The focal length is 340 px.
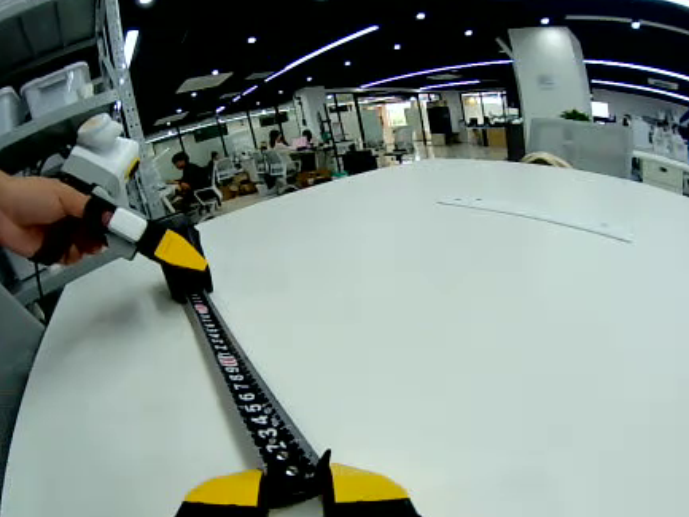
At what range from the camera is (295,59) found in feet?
16.210

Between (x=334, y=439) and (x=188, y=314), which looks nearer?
(x=334, y=439)

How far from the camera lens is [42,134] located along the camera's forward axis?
750 mm

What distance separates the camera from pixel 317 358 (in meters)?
0.192

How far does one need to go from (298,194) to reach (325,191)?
69 millimetres

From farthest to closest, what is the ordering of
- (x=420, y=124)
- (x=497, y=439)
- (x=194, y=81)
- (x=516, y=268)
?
(x=420, y=124) > (x=194, y=81) > (x=516, y=268) > (x=497, y=439)

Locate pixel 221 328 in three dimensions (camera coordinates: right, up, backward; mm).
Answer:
(-88, -50, -228)

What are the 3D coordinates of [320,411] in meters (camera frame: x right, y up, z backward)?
(-0.010, -0.074, -0.152)

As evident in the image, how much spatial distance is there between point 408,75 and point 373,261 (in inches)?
256.22

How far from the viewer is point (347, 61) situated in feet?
17.939

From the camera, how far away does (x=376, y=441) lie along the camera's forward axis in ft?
0.426

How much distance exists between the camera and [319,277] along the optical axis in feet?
1.003

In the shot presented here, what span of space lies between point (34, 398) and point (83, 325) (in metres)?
0.137

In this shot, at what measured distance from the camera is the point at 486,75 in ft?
17.264

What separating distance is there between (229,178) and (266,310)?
217.80 inches

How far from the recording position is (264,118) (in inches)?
220.20

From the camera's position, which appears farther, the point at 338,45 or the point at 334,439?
the point at 338,45

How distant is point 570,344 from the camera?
0.539ft

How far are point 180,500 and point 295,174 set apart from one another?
15.935 feet

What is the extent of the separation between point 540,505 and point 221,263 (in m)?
0.398

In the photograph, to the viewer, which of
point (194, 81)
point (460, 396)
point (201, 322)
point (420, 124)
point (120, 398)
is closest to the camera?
point (460, 396)

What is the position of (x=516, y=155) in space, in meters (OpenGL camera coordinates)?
(2.719, 1.698, -4.667)

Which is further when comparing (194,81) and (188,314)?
(194,81)
